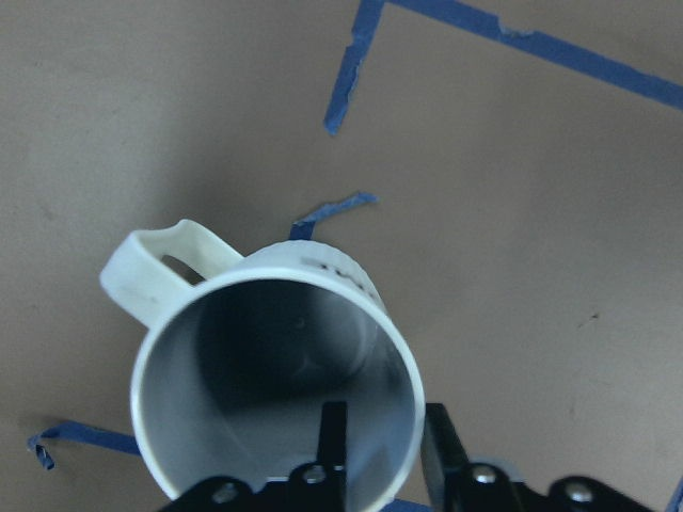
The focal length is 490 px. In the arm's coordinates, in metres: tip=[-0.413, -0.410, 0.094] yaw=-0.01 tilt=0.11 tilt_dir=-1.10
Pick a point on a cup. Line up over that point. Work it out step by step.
Cup: at (285, 331)
Where the gripper would land: (368, 371)
Error right in the picture ≈ -0.036 m
Error up in the picture ≈ 0.008 m
Picture right, in the arm's axes = (cos(yaw), sin(yaw)) = (cos(-0.01), sin(-0.01)) = (1.000, -0.010)
Picture up, in the arm's axes = (-sin(yaw), cos(yaw)) = (0.010, 1.000)
Move = error right · picture right + error up · picture up = -0.036 · (1.000, -0.010) + 0.008 · (0.010, 1.000) = (-0.036, 0.008) m
Target = tip + move = (-0.413, -0.410) + (-0.036, 0.008) = (-0.449, -0.402) m
Distance to move = √((-0.036)² + 0.008²) = 0.037 m
Already lined up (within 0.02 m)? 0.037 ≥ 0.02, so no
